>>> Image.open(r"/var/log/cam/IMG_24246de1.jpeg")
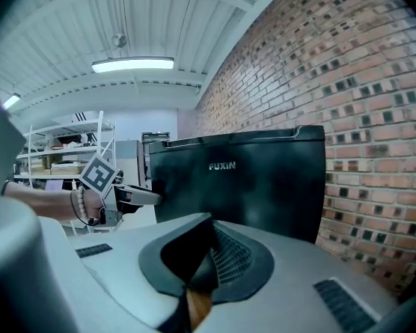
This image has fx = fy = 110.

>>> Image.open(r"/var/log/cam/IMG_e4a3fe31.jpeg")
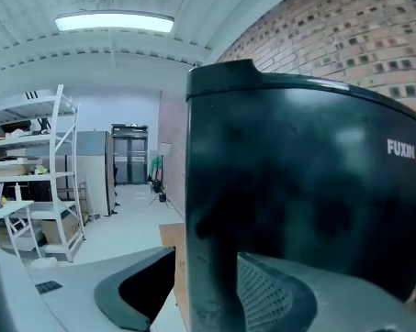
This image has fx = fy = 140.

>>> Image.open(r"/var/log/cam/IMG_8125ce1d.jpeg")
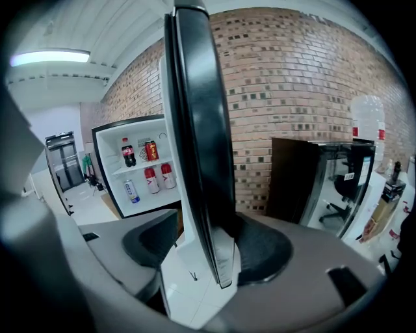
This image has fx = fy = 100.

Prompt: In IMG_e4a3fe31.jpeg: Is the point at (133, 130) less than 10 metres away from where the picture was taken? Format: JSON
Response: {"estimate": true}

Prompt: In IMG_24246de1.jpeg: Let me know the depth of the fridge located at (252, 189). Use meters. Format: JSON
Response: {"estimate_m": 0.204}

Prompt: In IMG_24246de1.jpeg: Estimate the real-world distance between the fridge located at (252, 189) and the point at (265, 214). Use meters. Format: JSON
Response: {"estimate_m": 0.059}

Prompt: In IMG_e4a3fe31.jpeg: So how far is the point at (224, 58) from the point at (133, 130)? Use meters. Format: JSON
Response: {"estimate_m": 4.919}

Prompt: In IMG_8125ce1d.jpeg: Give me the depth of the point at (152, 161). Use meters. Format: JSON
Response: {"estimate_m": 0.516}

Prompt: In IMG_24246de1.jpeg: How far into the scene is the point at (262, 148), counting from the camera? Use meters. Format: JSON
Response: {"estimate_m": 0.193}

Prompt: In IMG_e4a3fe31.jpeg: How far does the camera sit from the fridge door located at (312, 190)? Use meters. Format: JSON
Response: {"estimate_m": 0.095}

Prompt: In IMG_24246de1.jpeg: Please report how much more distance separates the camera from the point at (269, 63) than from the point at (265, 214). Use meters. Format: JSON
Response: {"estimate_m": 0.379}

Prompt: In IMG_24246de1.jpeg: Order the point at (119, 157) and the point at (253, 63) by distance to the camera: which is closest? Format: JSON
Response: {"estimate": "point at (253, 63)"}

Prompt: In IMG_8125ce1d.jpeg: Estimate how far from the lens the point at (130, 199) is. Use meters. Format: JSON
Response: {"estimate_m": 0.467}

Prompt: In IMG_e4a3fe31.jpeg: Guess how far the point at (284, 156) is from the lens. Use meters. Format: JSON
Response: {"estimate_m": 0.103}

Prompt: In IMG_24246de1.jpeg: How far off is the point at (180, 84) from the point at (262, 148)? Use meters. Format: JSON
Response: {"estimate_m": 2.800}

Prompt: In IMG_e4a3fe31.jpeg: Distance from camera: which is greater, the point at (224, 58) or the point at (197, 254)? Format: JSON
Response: {"estimate": "point at (224, 58)"}

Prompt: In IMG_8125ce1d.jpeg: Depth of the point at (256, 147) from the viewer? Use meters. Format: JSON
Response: {"estimate_m": 0.711}

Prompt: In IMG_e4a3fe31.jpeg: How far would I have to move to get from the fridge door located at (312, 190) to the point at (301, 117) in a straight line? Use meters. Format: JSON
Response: {"estimate_m": 0.059}

